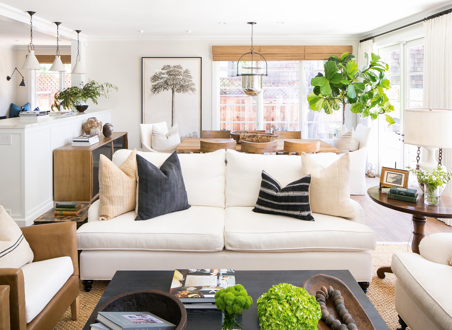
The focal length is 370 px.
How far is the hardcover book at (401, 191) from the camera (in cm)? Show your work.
Edge pixels: (390, 189), (417, 194)
True size ≈ 20.9 cm
Apparent size = √((417 − 390)² + (194 − 189)²) = 27 px
Distance from the camera = focal length × true size ÷ apparent size = 370 × 20.9 ÷ 27 = 286.4 cm
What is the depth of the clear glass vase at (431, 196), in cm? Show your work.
Edge pixels: (426, 184), (426, 204)
True size ≈ 14.2 cm
Apparent size = 204 − 184 = 20 px
Distance from the camera = focal length × true size ÷ apparent size = 370 × 14.2 ÷ 20 = 262.7 cm
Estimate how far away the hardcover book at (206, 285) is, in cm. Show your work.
Edge pixels: (171, 283), (235, 283)
True size ≈ 32.1 cm
Apparent size = 235 − 171 = 64 px
Distance from the camera = focal length × true size ÷ apparent size = 370 × 32.1 ÷ 64 = 185.6 cm
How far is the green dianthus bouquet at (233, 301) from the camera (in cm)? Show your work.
Edge pixels: (215, 299), (252, 299)
True size ≈ 14.3 cm
Apparent size = 252 − 215 = 37 px
Distance from the camera = focal length × true size ÷ apparent size = 370 × 14.3 ÷ 37 = 143.0 cm
